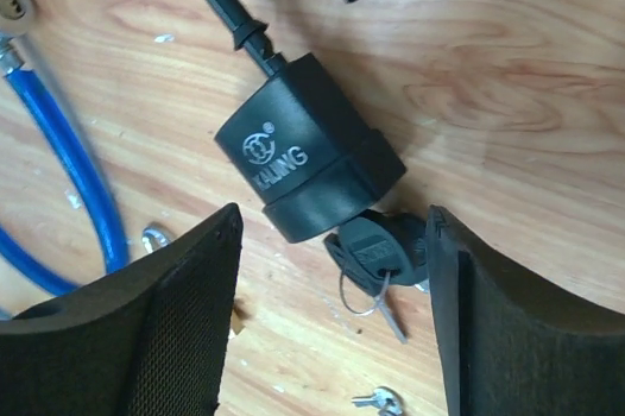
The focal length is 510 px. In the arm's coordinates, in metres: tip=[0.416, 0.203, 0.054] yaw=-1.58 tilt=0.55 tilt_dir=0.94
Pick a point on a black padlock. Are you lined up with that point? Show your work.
Black padlock: pixel (321, 165)
Going straight down, the gripper lands at: (349, 202)
Offset right in the image ≈ -0.009 m
Offset up in the image ≈ 0.011 m
Image right, in the arm's axes = (cos(yaw), sin(yaw)) = (cos(-1.58), sin(-1.58)) = (-0.009, -1.000)
Image up, in the arm's axes = (-sin(yaw), cos(yaw)) = (1.000, -0.009)
Move = offset right × image right + offset up × image up = -0.009 × (-0.009, -1.000) + 0.011 × (1.000, -0.009) = (0.011, 0.009) m
New position = tip + move = (0.416, 0.203) + (0.011, 0.009) = (0.427, 0.212) m
Length of the move = √(0.011² + 0.009²) = 0.014 m
Lined up (within 0.02 m)? 0.014 < 0.02, so yes
